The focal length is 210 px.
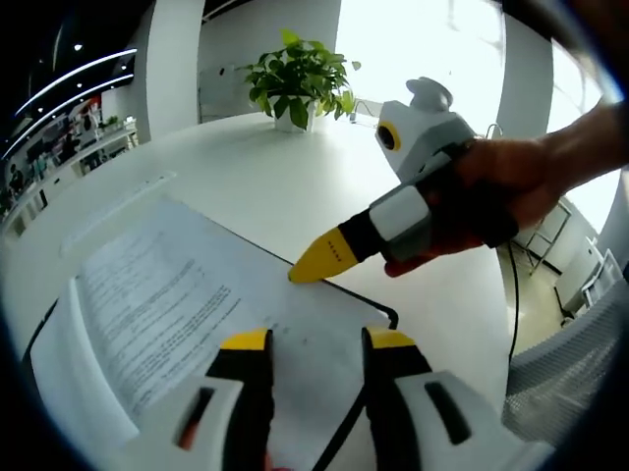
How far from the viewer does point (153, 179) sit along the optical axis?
318mm

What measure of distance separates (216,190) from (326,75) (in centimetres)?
48.3

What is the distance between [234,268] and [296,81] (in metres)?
0.563

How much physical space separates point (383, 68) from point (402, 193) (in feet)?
7.496

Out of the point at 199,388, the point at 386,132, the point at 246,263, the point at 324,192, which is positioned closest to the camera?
the point at 199,388

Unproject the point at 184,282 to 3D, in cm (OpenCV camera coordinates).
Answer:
(-11.4, 4.0, 14.9)

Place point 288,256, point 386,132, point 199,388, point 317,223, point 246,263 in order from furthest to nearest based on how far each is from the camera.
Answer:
point 317,223 > point 288,256 > point 246,263 > point 386,132 > point 199,388

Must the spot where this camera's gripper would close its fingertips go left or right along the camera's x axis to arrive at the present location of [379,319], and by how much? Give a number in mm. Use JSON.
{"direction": "right", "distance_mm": 45}

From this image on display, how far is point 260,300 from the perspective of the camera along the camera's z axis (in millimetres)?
144

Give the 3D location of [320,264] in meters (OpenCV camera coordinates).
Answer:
(0.002, 0.018, 0.130)

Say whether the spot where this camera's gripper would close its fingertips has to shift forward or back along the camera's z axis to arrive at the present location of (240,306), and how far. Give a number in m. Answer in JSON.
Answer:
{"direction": "forward", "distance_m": 0.023}

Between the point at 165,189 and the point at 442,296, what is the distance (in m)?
0.425

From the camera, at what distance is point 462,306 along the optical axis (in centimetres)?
16.0

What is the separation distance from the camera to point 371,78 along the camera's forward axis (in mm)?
1634

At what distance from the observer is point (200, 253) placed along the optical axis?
17.7cm

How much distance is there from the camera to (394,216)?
0.105 m

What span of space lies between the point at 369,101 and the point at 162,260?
87.49 inches

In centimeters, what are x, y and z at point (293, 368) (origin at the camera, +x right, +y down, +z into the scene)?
(-1.4, 8.1, 10.7)

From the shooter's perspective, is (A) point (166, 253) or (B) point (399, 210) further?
(A) point (166, 253)

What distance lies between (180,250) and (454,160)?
0.246 meters

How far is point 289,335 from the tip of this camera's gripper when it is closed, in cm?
2.4

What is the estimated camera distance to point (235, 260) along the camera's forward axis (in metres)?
0.174

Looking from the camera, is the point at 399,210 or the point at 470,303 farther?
the point at 470,303

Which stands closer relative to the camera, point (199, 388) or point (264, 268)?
point (199, 388)

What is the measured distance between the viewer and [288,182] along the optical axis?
0.320 metres

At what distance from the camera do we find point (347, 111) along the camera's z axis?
2.070 feet

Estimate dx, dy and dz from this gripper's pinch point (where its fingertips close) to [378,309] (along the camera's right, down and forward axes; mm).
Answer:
(46, 1, 39)
